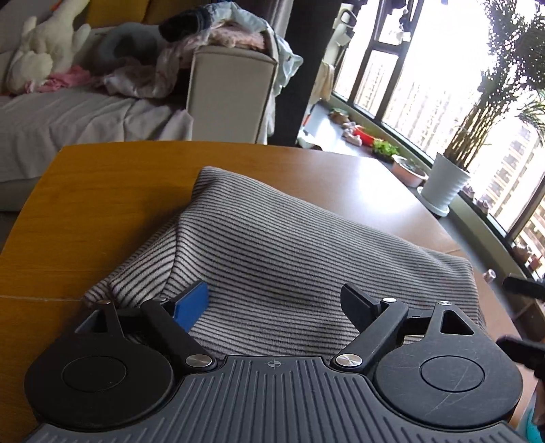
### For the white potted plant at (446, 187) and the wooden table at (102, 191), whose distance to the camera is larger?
white potted plant

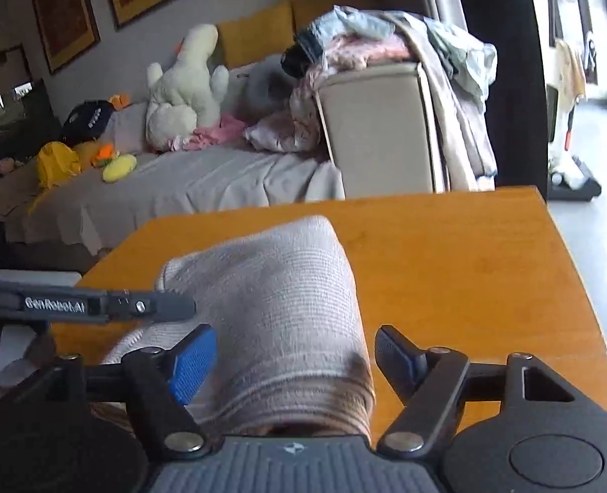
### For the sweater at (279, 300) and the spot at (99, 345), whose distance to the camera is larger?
spot at (99, 345)

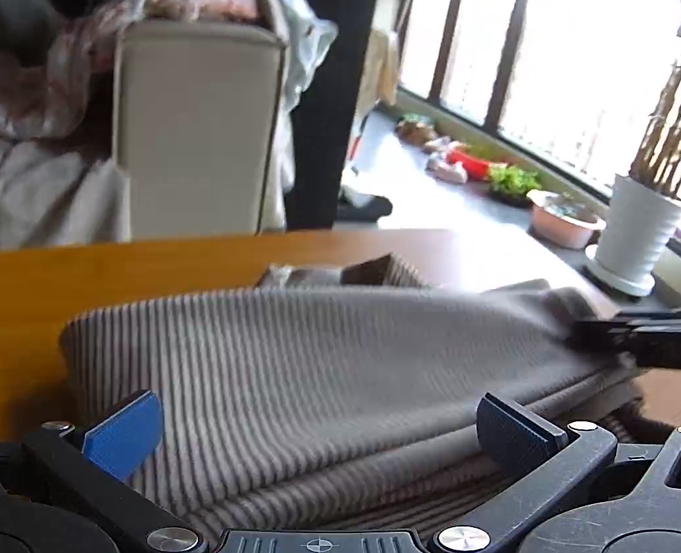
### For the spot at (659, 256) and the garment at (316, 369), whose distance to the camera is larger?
spot at (659, 256)

